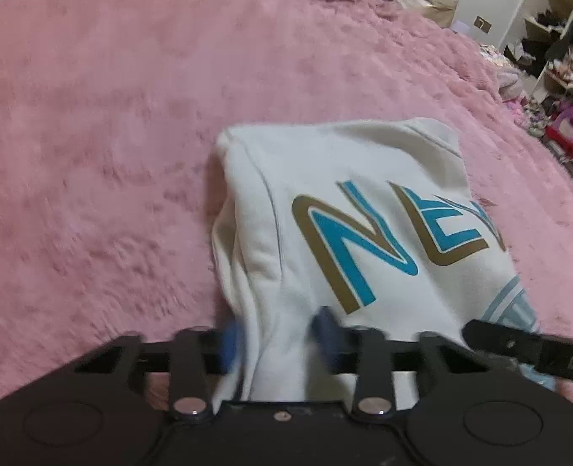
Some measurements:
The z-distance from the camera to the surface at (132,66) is 31.0 cm.
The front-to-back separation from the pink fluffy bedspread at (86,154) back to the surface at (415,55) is 59.3 cm.
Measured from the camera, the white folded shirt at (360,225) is 19.2 cm away.
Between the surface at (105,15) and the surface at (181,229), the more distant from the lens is the surface at (105,15).
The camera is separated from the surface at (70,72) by 27.6 cm.
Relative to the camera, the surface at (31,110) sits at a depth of 22.0 cm.
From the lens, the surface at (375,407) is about 6.0 cm away.
